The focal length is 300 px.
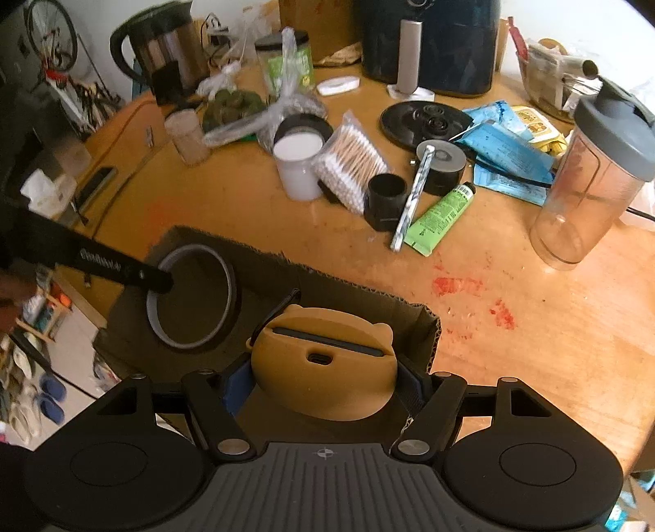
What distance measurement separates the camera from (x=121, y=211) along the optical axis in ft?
1.062

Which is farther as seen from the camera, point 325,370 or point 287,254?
point 287,254

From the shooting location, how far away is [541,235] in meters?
0.254

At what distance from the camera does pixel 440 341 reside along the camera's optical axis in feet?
0.772

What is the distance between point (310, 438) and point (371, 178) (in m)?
0.220

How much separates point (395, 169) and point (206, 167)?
24.1 cm

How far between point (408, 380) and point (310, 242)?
0.666 ft

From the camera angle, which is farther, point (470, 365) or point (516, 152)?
point (516, 152)

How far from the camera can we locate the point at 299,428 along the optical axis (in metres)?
0.212

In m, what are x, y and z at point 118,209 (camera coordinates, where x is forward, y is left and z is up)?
(0.326, 0.298, 0.105)

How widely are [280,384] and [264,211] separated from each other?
23.8cm

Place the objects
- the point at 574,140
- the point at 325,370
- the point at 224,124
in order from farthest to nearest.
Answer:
1. the point at 224,124
2. the point at 574,140
3. the point at 325,370

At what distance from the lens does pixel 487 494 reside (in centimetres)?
4.0

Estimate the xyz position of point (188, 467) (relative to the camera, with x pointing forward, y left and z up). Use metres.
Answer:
(0.046, 0.029, -0.035)

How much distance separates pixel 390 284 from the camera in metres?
0.262

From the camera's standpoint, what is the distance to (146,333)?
0.785 feet

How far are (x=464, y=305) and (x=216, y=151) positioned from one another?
36.4 centimetres

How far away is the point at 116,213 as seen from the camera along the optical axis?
0.323 m

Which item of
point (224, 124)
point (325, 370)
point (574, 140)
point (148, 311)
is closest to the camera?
point (325, 370)

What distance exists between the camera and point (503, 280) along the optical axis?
258mm

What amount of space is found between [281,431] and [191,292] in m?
0.151

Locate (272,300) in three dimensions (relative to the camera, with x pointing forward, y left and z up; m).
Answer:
(0.251, 0.054, -0.012)
